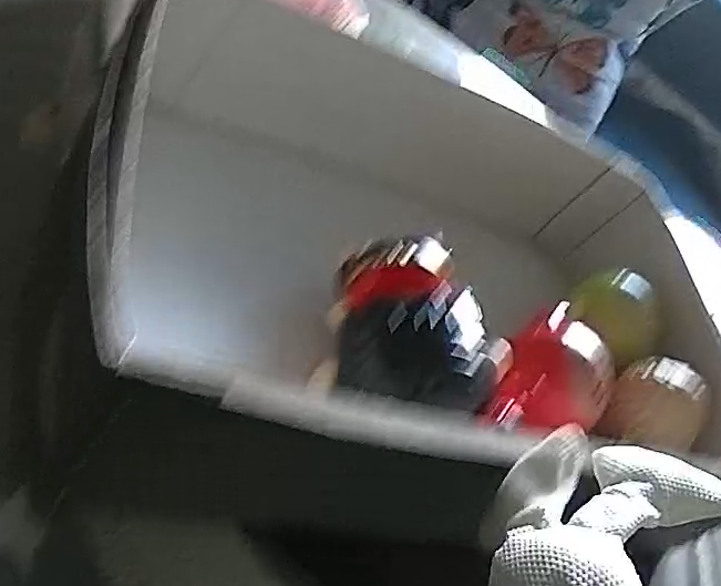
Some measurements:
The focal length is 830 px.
Seen from the camera, of the surface at (457, 205) and the surface at (670, 160) the further one is the surface at (670, 160).
Relative to the camera, the surface at (376, 517) sits at a depth of 25.7 cm.
The 3D distance between the surface at (281, 154) and the surface at (644, 36) comes to 142.6 cm.
Relative to the camera, the surface at (644, 36) sits at a depth of 157.2 cm.
